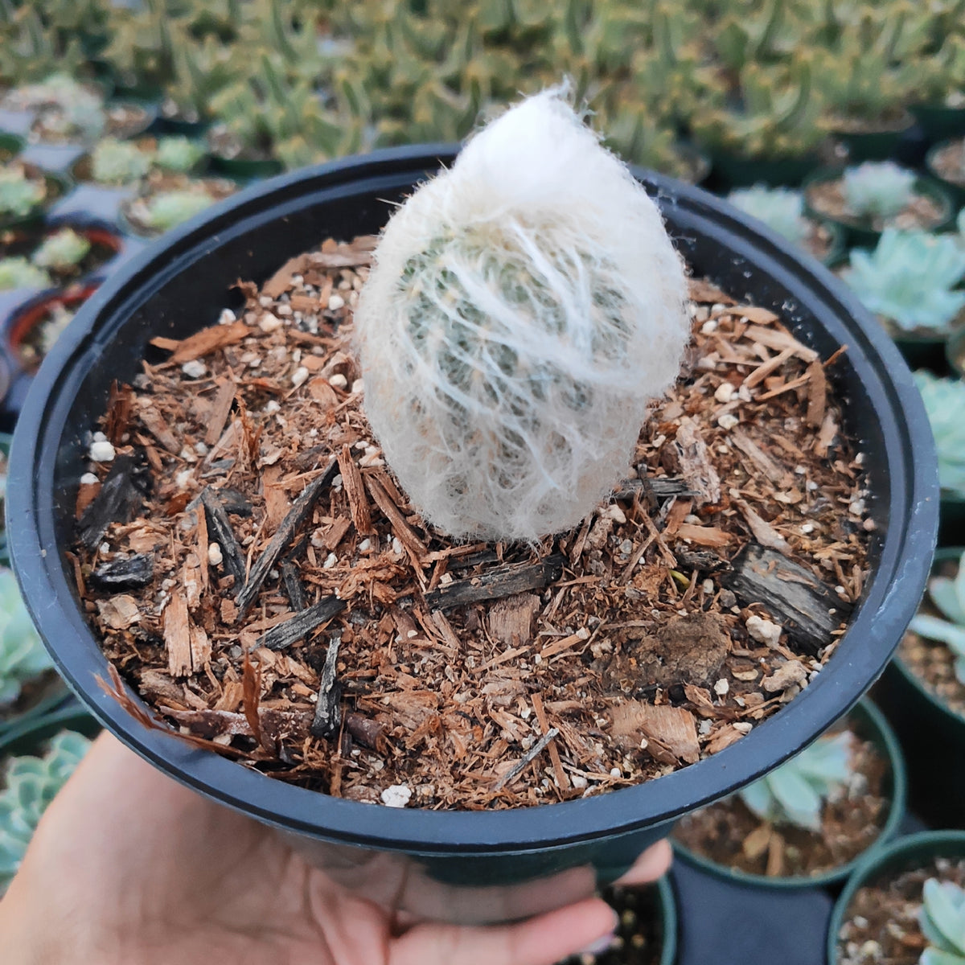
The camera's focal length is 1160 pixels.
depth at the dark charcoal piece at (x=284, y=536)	208 mm.
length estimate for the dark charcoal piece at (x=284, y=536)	34 mm.
